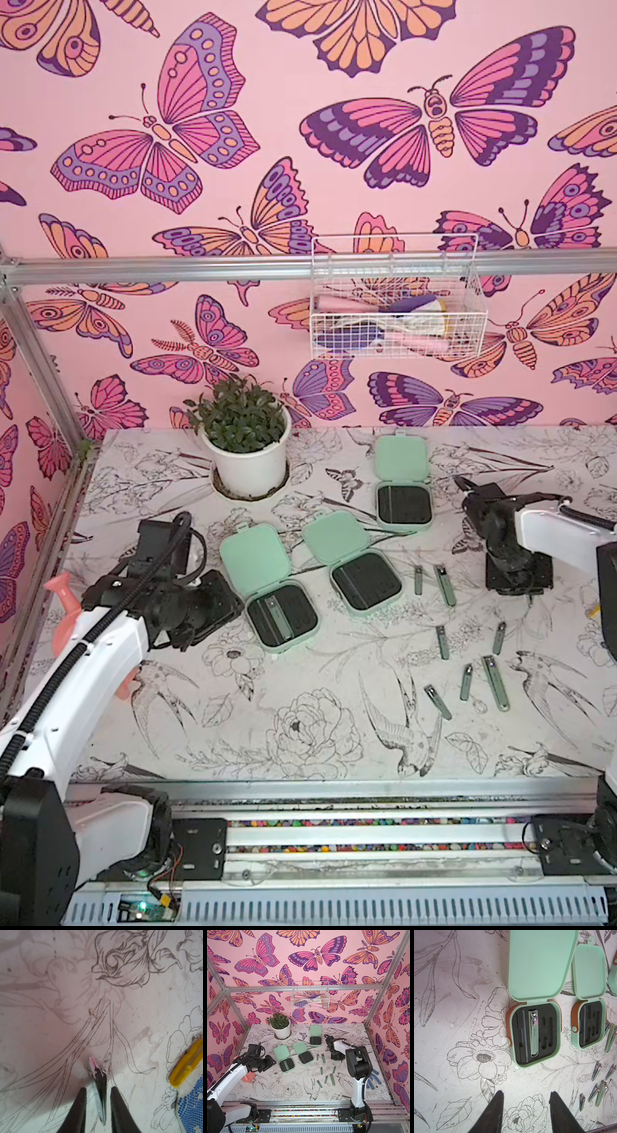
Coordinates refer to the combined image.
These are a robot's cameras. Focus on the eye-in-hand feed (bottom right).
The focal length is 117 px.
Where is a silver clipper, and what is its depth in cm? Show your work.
Position in the image: (534, 1034)
Edge pixels: (533, 1009), (535, 1056)
Span in the image = √((535 - 533)² + (1056 - 1009)²) = 47 px
Actual span ≈ 8.5 cm
Distance = focal length · actual span / span in the image = 117 · 8.5 / 47 = 21.2 cm
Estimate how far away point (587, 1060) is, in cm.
33.2
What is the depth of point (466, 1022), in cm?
17.1
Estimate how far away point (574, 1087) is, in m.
0.33
